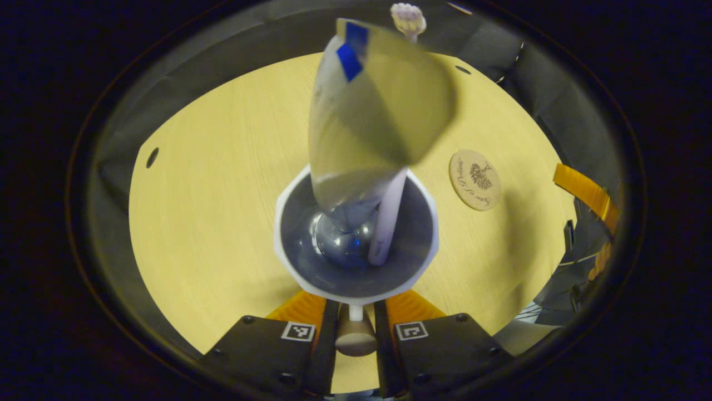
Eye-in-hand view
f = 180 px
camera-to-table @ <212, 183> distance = 189 mm
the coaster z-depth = 211 mm
